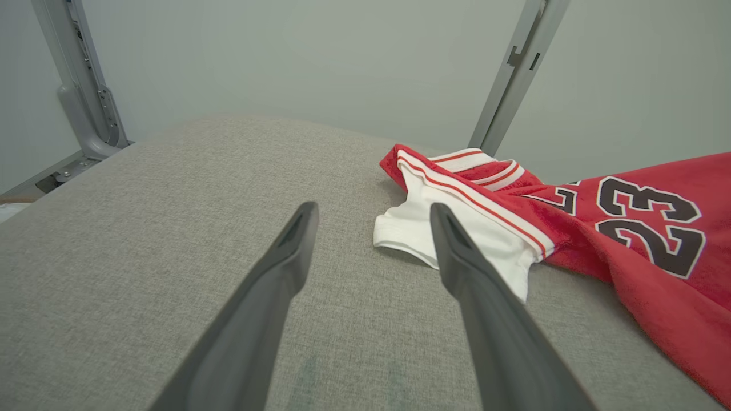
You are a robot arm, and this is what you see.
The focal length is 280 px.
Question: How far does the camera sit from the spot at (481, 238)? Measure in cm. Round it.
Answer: 23cm

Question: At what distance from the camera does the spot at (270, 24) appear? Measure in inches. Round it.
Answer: 24in

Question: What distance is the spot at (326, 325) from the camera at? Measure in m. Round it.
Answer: 0.18m

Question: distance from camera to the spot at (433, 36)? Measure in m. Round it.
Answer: 0.58m

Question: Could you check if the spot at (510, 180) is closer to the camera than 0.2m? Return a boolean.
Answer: False

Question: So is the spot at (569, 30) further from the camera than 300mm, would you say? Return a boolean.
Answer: True

